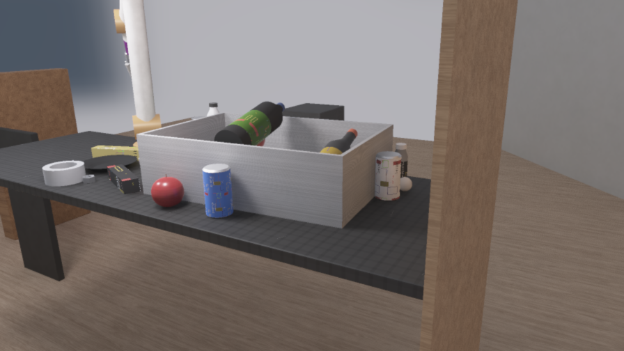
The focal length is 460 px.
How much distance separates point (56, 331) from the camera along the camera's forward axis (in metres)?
2.10

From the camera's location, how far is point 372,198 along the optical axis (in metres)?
1.25

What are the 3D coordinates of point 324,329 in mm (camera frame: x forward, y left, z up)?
(2083, -58, -695)

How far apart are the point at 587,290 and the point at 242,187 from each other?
81.88 inches

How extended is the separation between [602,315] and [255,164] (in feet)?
6.42

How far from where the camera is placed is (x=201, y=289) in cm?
242.6

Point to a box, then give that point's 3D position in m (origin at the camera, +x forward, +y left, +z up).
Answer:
(123, 179), at (1.297, 0.528, -0.011)

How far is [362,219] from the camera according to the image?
1.10 m

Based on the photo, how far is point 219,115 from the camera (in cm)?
155.9

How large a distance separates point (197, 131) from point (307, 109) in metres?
1.35

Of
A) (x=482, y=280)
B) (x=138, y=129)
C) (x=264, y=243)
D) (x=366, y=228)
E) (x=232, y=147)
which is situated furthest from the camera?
(x=138, y=129)

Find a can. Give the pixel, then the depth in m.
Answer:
(388, 175), 1.194 m

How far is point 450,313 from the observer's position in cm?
95.3

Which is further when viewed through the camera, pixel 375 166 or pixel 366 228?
pixel 375 166

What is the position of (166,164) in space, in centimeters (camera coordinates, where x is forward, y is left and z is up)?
(123.4, 38.7, 2.9)

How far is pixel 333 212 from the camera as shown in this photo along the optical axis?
1.05 meters

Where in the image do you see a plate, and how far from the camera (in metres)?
(108,161), 1.608 metres

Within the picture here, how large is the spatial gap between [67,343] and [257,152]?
1.52 m

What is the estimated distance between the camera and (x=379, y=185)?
1.21m

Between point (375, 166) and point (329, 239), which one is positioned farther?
point (375, 166)
